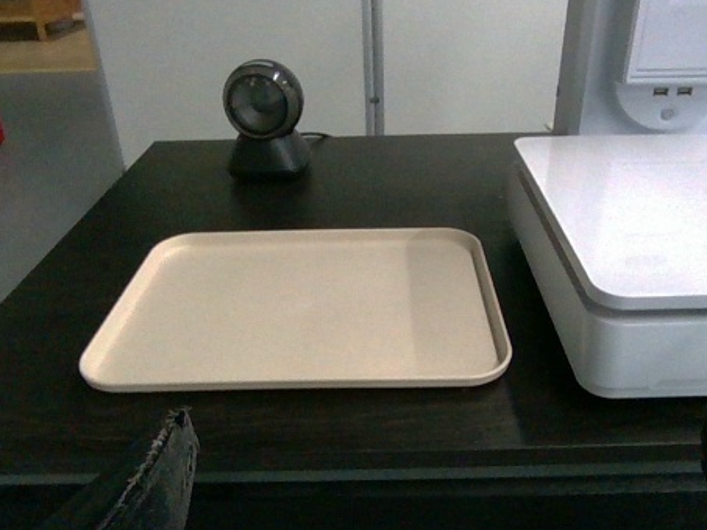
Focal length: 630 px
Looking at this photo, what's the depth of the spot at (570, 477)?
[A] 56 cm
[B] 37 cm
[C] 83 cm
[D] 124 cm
[B] 37 cm
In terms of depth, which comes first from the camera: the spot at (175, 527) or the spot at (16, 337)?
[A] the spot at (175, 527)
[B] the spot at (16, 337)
[A] the spot at (175, 527)
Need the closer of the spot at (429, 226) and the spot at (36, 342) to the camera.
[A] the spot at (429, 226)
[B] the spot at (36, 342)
[B] the spot at (36, 342)
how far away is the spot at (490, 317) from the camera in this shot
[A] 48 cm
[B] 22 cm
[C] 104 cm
[A] 48 cm
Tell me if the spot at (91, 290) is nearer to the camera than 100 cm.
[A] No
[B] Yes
[B] Yes
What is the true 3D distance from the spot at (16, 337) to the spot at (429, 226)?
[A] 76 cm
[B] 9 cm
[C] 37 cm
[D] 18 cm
[C] 37 cm
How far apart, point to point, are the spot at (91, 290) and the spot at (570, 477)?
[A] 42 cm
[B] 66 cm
[A] 42 cm
